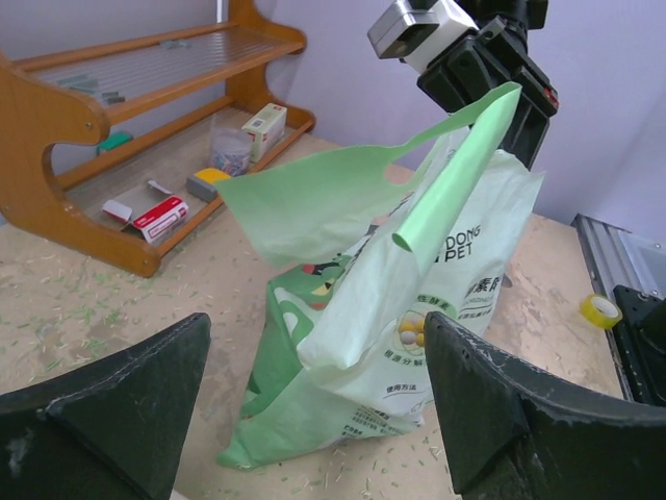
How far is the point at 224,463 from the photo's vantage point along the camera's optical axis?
302mm

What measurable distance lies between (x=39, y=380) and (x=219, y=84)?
613 mm

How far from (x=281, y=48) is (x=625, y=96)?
21.60 inches

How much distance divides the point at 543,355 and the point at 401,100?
48.7 cm

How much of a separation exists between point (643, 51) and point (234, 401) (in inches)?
28.57

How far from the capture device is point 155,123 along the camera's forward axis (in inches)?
25.38

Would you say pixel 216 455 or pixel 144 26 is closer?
pixel 216 455

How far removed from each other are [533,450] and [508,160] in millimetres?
198

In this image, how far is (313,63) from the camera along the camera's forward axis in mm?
734

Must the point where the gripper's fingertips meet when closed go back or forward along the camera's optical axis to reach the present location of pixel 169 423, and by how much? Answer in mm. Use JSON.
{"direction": "back", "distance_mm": 37}

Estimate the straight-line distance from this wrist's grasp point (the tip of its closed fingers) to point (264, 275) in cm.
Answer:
32.9

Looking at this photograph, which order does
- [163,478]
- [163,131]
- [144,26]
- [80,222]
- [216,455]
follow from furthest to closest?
1. [163,131]
2. [144,26]
3. [80,222]
4. [216,455]
5. [163,478]

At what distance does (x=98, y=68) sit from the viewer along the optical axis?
43.6cm

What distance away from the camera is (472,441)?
3.85 inches

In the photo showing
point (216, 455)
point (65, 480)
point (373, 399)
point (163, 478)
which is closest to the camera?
point (65, 480)

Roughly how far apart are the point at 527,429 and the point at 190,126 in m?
0.730

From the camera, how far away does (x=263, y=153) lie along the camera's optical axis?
2.121 ft

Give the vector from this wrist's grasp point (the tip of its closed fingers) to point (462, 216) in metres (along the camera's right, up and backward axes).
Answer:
(0.075, 0.045, -0.070)

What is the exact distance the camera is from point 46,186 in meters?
0.390

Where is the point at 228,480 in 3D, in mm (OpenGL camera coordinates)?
(-82, -169, -298)

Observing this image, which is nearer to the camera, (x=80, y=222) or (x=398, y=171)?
(x=80, y=222)

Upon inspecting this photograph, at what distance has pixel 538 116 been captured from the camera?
0.334 meters

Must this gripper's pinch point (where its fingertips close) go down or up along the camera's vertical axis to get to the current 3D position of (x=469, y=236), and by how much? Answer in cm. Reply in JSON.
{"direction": "up", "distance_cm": 3.4}

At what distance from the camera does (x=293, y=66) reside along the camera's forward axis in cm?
74.9

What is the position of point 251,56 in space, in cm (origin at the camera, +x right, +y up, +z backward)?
(-12.3, 27.9, -57.0)

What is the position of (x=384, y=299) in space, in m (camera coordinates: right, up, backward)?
(0.020, -0.020, -0.177)

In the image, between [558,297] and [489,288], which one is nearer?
[489,288]
